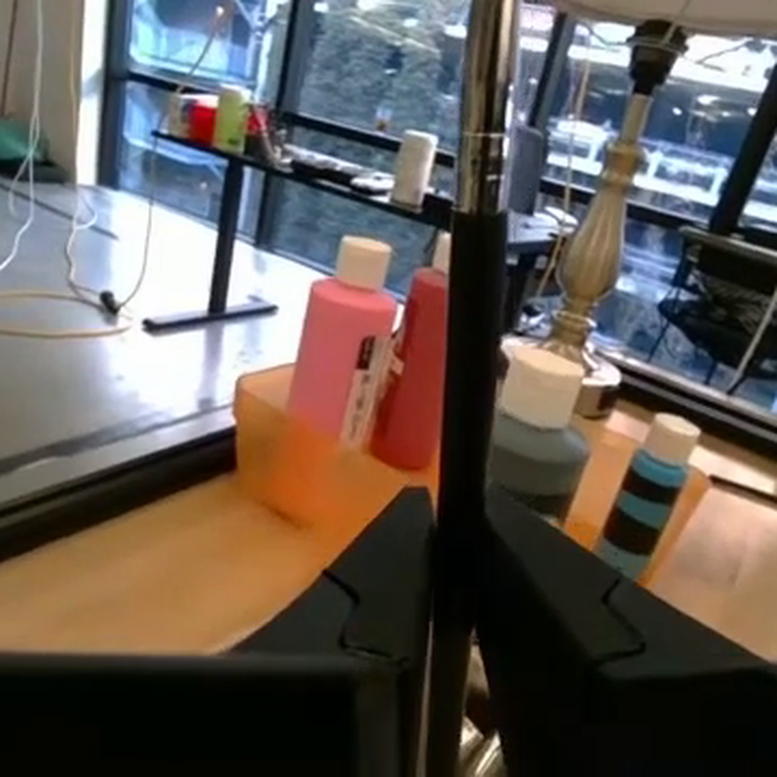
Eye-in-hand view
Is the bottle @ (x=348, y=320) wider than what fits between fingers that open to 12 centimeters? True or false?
false
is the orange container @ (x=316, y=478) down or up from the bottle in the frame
down
